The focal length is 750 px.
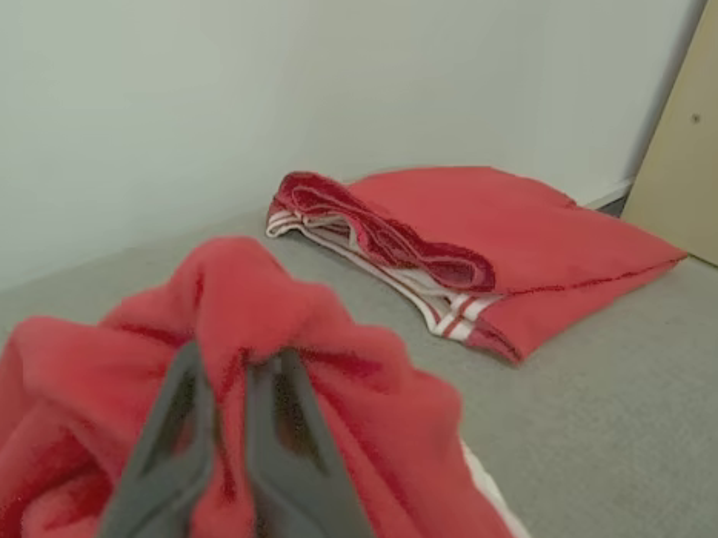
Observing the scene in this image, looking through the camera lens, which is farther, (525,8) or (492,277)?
(525,8)

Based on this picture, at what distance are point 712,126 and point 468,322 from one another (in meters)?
0.964

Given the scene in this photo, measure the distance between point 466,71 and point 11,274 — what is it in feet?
1.807

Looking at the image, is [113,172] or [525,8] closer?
[113,172]

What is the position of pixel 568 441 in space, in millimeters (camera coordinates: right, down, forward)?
(87, 73, 326)

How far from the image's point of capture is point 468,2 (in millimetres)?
813

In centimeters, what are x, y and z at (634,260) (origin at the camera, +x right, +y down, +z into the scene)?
(15.9, -0.3, 47.2)

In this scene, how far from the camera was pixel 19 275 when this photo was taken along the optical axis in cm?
51.6

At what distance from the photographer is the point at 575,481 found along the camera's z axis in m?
0.305

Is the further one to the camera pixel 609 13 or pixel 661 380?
pixel 609 13

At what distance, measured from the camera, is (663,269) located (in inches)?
19.48

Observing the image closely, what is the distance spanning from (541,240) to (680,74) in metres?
0.892

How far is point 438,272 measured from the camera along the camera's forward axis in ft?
1.275

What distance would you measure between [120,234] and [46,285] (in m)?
0.202

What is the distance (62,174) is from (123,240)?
0.083 metres

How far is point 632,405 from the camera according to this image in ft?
1.186

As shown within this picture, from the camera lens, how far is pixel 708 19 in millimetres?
1164

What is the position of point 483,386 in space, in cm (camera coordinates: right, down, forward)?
(5.6, 5.4, 34.6)

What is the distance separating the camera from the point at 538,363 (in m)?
0.375

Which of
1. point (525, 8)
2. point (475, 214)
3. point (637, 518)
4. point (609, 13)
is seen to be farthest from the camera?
point (609, 13)

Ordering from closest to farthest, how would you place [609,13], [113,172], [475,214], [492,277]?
1. [492,277]
2. [475,214]
3. [113,172]
4. [609,13]

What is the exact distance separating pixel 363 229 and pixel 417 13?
1.342ft

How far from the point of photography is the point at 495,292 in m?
0.375
